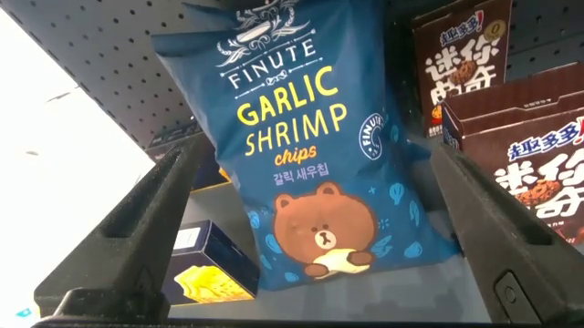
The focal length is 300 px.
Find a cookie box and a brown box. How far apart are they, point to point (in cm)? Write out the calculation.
Cookie box: at (212, 272), depth ≈ 28.8 cm
Brown box: at (461, 37), depth ≈ 30.5 cm
Difference in the image plane ≈ 33.9 cm
Depth difference = 30.5 − 28.8 = 1.7 cm
Distance = √(difference in the image plane² + depth difference²) = √(33.9² + 1.7²) = 33.9 cm
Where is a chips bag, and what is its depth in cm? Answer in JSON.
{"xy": [278, 78], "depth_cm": 22.4}
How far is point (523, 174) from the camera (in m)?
0.200
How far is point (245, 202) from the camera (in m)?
0.261
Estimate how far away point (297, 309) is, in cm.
30.4
